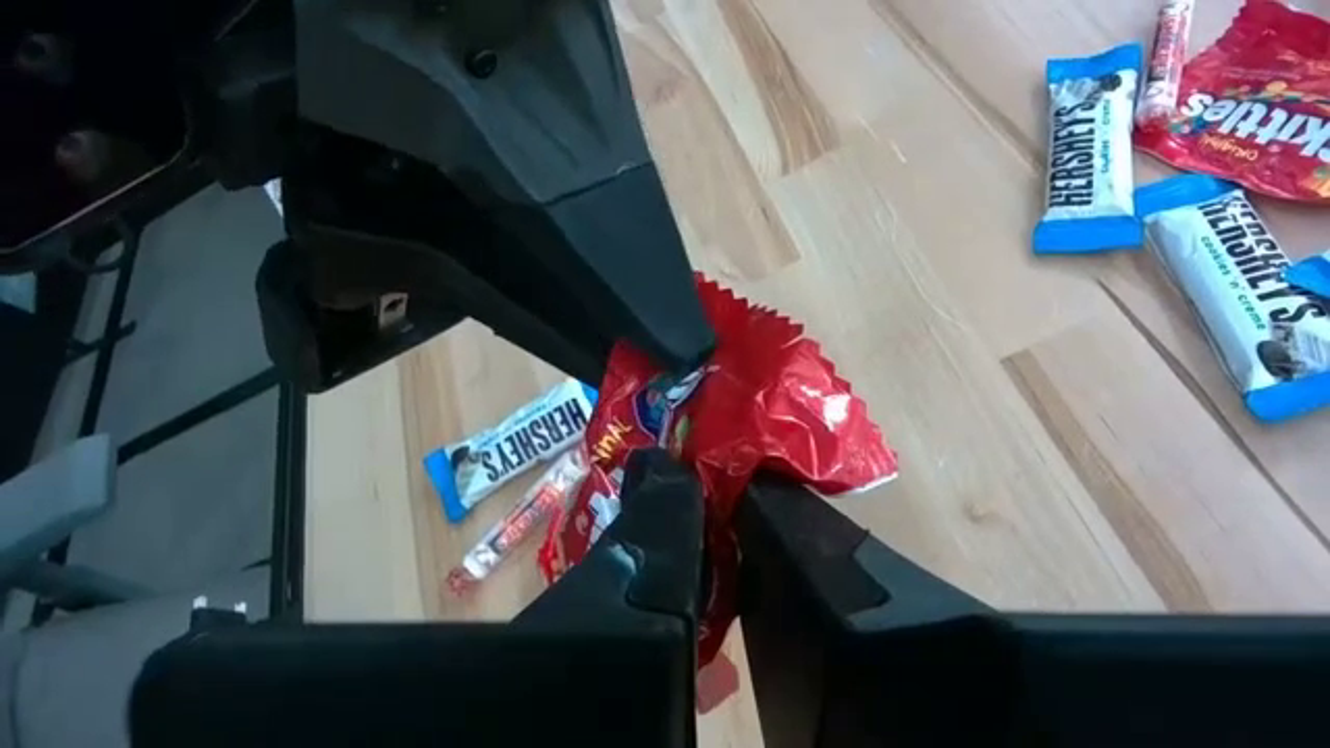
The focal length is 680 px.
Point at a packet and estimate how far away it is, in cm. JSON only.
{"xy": [1220, 256], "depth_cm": 22.0}
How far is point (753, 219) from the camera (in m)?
0.314
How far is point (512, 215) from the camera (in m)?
0.108
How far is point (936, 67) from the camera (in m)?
0.312
